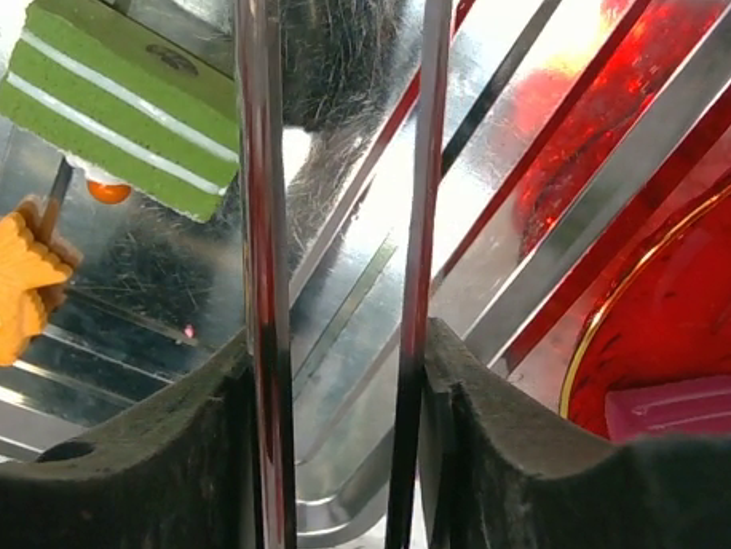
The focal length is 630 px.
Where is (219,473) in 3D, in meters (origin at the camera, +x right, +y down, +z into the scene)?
(-0.020, 0.027, 0.088)

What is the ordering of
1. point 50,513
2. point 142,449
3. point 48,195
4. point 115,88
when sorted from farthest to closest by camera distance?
point 48,195 → point 115,88 → point 142,449 → point 50,513

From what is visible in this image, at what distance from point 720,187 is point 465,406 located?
0.418 ft

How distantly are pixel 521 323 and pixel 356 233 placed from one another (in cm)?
6.9

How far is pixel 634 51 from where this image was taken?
0.598ft

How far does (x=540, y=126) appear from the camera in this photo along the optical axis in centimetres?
19.5

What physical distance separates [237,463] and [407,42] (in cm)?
13.1

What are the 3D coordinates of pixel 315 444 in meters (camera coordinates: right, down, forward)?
(-0.022, 0.073, 0.275)

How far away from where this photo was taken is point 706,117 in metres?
0.183

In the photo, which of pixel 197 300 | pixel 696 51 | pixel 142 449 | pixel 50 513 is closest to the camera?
pixel 50 513

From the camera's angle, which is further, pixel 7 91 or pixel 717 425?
pixel 717 425

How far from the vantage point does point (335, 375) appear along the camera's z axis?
0.253 metres

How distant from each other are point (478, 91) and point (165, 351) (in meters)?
0.152

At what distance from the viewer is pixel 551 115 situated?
0.635ft

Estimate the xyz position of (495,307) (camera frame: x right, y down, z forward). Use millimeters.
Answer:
(48, 12, 232)

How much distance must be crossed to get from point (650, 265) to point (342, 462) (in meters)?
0.153

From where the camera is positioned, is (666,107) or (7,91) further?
(666,107)

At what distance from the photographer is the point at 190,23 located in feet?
0.584

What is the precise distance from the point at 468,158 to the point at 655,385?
126 millimetres

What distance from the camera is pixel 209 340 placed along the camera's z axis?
243 mm

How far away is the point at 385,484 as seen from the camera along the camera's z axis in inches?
10.87

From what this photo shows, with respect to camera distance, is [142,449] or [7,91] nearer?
[142,449]

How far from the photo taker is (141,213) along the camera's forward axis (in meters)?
0.213
